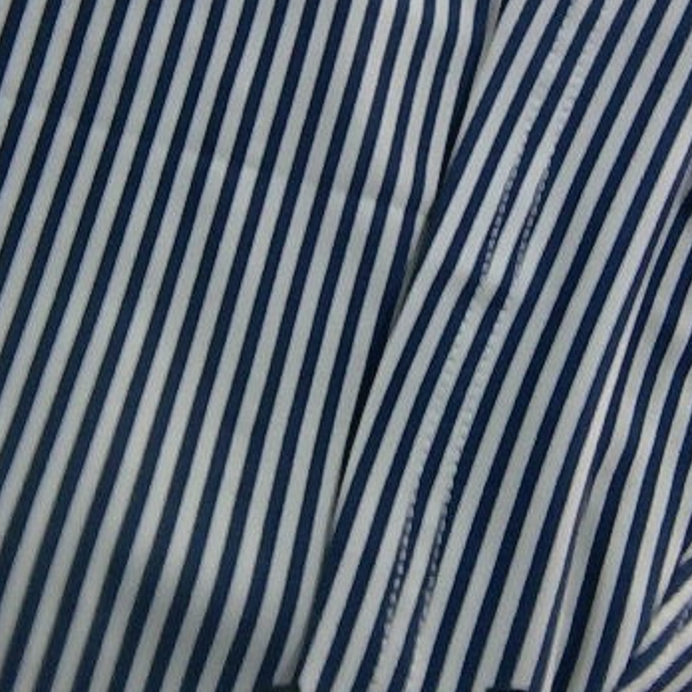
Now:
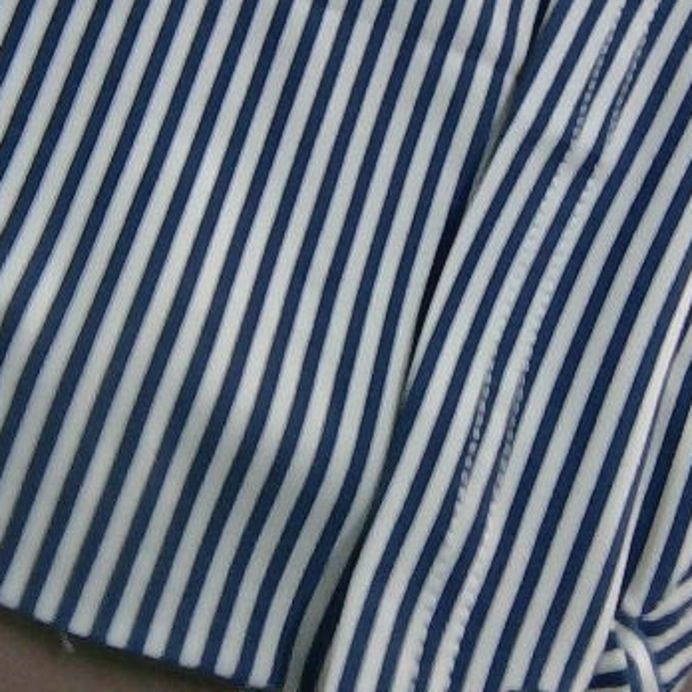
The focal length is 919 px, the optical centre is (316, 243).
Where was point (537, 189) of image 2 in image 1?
[452, 324]
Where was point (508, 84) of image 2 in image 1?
[419, 224]
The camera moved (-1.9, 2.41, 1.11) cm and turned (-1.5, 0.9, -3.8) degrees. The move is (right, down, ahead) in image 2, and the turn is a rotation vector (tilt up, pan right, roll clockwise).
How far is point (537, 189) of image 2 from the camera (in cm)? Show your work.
In image 1: (452, 324)
Lens distortion: small
With the camera's turn undone = (452, 324) rotated by (1.5, -0.9, 3.8) degrees = (432, 308)
Disparity in y = 308 − 189 = 119 px
Pixels from centre = 308 − 243 = 65 px
Depth = (focal length × move down − pixels from centre × move ahead) ÷ disparity = (919 × 2.41 − 65 × 1.11) ÷ 119 = (2214.79 − 72.15) ÷ 119 = 2142.64 ÷ 119 = 18.0 cm
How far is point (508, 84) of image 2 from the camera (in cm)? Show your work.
In image 1: (419, 224)
Lens distortion: small
With the camera's turn undone = (419, 224) rotated by (1.5, -0.9, 3.8) degrees = (406, 206)
Disparity in y = 206 − 84 = 122 px
Pixels from centre = 206 − 243 = -37 px
Depth = (focal length × move down − pixels from centre × move ahead) ÷ disparity = (919 × 2.41 − (-37) × 1.11) ÷ 122 = (2214.79 − (-41.07)) ÷ 122 = 2255.86 ÷ 122 = 18.5 cm
